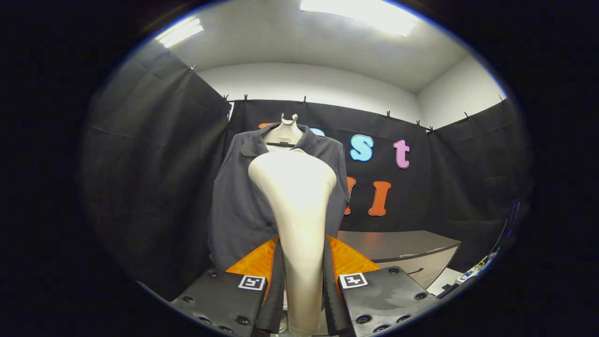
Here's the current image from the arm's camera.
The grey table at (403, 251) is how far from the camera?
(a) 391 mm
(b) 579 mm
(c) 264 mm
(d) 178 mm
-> (a) 391 mm
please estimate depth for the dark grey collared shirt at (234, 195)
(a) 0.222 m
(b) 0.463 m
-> (b) 0.463 m
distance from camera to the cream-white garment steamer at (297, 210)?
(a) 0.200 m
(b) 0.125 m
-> (b) 0.125 m
